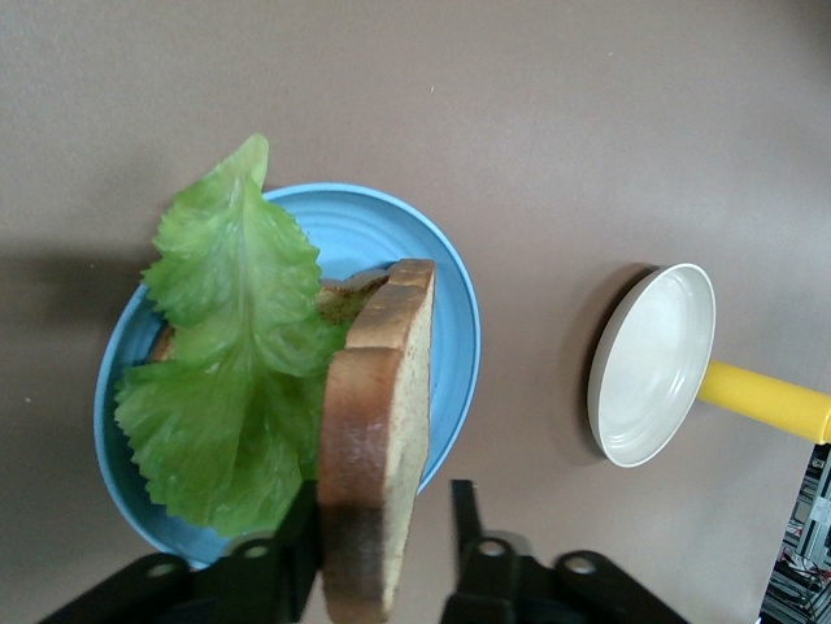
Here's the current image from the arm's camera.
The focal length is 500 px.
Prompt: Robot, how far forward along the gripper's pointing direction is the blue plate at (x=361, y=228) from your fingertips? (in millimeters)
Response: 98 mm

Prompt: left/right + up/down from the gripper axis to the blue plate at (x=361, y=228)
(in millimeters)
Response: 19 mm to the left, then 99 mm up

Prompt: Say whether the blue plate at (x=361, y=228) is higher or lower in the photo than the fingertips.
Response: higher

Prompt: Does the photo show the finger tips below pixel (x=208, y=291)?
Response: yes

